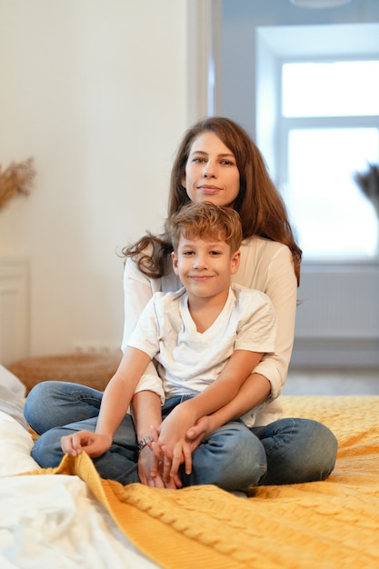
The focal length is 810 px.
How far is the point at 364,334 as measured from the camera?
218 inches

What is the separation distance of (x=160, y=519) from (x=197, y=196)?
2.74 ft

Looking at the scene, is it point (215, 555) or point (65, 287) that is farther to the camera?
point (65, 287)

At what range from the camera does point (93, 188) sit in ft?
13.4

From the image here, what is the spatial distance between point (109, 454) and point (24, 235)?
9.09ft

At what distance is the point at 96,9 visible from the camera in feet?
13.1

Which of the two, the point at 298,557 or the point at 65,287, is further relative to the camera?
the point at 65,287

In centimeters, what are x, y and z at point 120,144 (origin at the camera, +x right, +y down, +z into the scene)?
(-34, -70, 404)

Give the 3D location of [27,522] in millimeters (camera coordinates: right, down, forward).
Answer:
(-233, 342, 1166)

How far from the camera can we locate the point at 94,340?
413cm

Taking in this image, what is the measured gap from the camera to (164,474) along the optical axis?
1.46 m

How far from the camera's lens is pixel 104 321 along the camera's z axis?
411cm

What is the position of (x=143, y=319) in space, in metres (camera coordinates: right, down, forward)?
(-0.10, 0.07, 1.70)

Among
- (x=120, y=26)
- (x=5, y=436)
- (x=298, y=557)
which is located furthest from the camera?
(x=120, y=26)

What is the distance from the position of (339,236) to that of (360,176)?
1.49 ft

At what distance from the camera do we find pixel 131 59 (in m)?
3.98

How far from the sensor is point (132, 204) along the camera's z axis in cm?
406

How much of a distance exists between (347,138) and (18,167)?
2766 millimetres

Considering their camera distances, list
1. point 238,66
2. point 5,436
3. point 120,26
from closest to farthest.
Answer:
point 5,436 → point 120,26 → point 238,66

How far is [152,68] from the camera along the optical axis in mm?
3971

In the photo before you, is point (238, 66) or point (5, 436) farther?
point (238, 66)

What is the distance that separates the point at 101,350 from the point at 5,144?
1145mm

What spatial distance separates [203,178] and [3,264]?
7.33 ft
